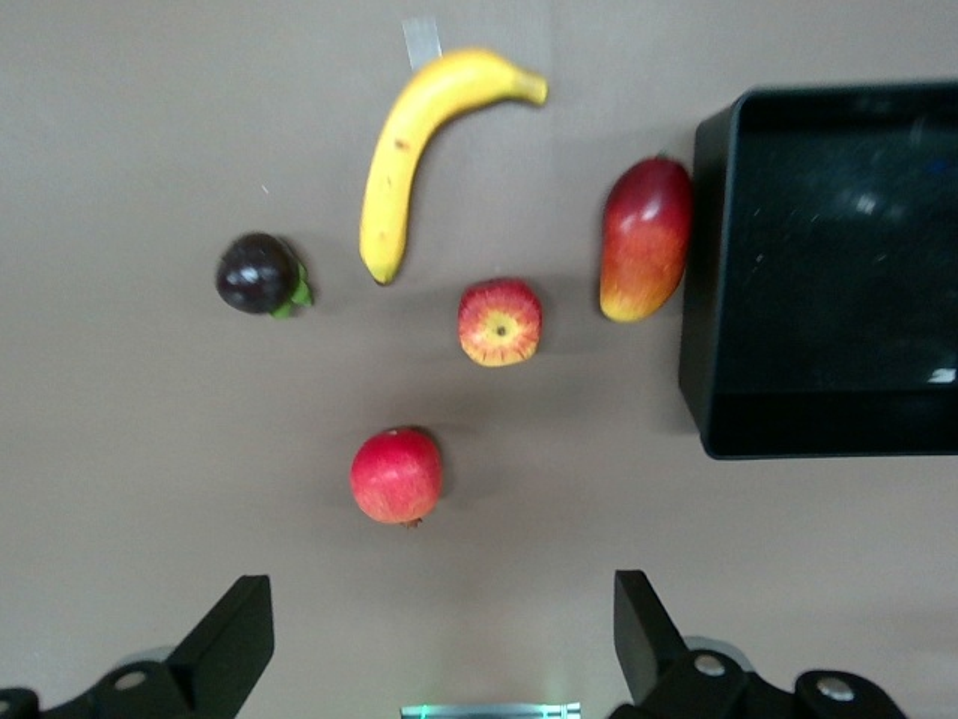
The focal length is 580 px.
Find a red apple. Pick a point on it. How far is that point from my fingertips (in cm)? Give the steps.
Where the fingertips would meet: pixel (447, 585), depth ≈ 16.4 cm
Red apple: pixel (500, 310), depth ≈ 41.6 cm
Ahead = object depth − fingertip depth = 41.6 − 16.4 = 25.2 cm
Right of the fingertips ≈ 2.2 cm
Down from the fingertips ≈ -10.2 cm
Distance = √(ahead² + right² + down²) = √(25.2² + 2.2² + (-10.2)²) = 27.3 cm
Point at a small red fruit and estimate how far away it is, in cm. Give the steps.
Position in the image: (397, 468)
Edges: (395, 429), (395, 523)
Size in the image = 523 − 429 = 94 px
True size ≈ 7.7 cm
Distance = focal length × true size ÷ size in the image = 580 × 7.7 ÷ 94 = 47.5 cm
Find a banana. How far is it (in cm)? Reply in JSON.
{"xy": [470, 78], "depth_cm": 39.3}
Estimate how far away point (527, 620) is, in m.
0.587
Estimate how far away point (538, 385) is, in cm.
50.1
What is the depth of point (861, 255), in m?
0.455
